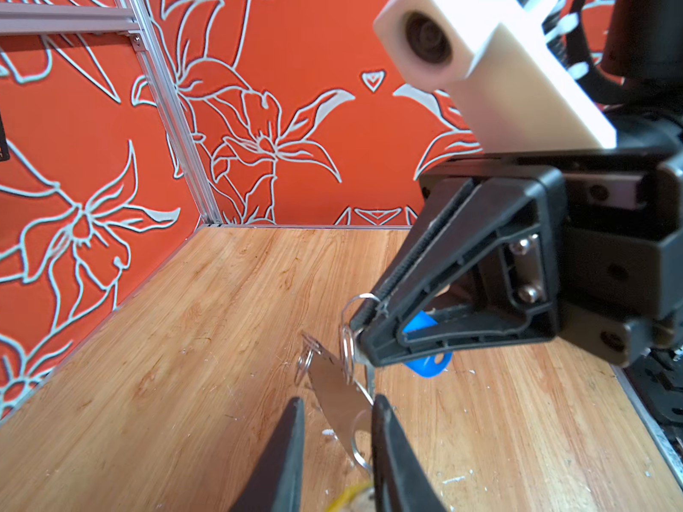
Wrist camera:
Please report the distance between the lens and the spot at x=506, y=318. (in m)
approximately 0.123 m
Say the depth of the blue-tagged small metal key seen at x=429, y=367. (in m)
approximately 0.130 m
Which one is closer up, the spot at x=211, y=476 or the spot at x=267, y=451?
the spot at x=267, y=451
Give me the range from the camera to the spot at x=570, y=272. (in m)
approximately 0.113 m
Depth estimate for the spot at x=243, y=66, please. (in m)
approximately 0.548 m
